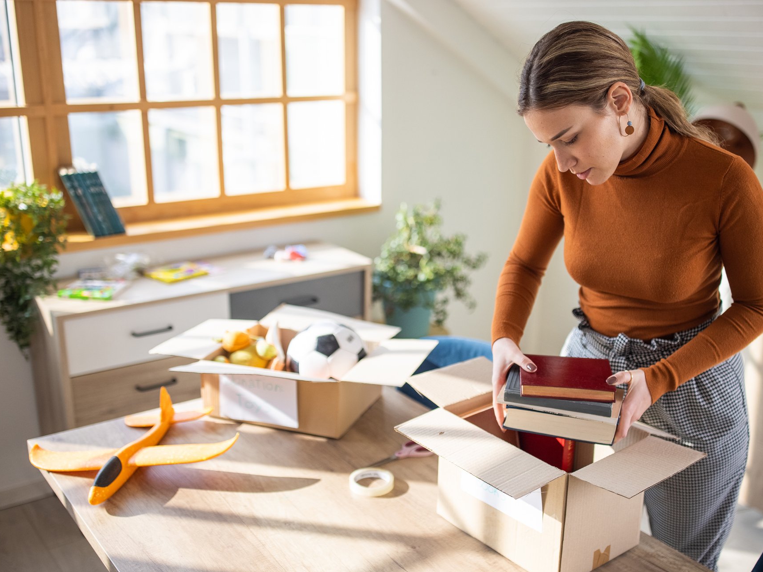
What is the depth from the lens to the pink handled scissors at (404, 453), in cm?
168.9
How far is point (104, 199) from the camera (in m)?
2.910
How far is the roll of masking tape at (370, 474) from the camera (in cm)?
156.4
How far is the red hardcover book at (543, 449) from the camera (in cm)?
152.3
